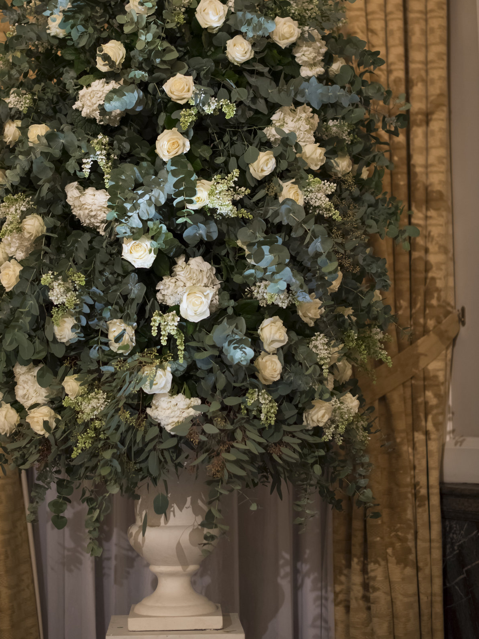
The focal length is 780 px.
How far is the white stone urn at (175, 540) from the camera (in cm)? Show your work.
Edge pixels: (184, 469), (189, 628)
Actual size ≈ 37.0 cm
Apparent size = √((189 − 184)² + (628 − 469)²) = 159 px
Depth = focal length × actual size / apparent size = 780 × 37.0 / 159 = 181.5 cm
